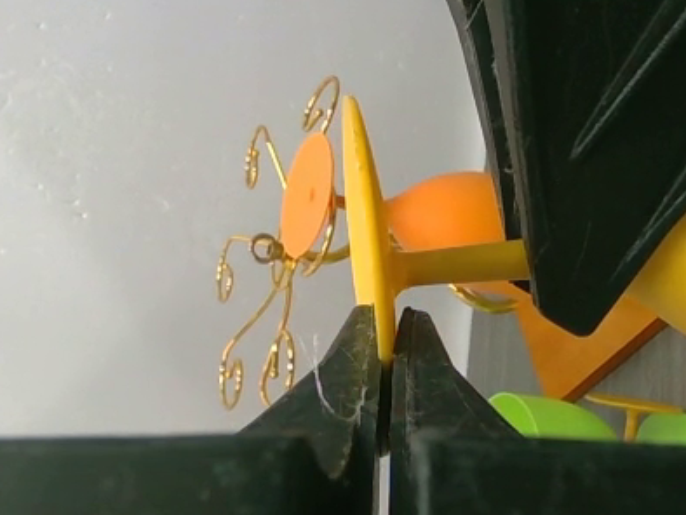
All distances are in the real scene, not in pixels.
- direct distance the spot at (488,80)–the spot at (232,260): 64.5 cm
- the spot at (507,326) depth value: 76.4 cm
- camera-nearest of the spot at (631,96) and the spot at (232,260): the spot at (631,96)
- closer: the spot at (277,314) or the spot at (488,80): the spot at (488,80)
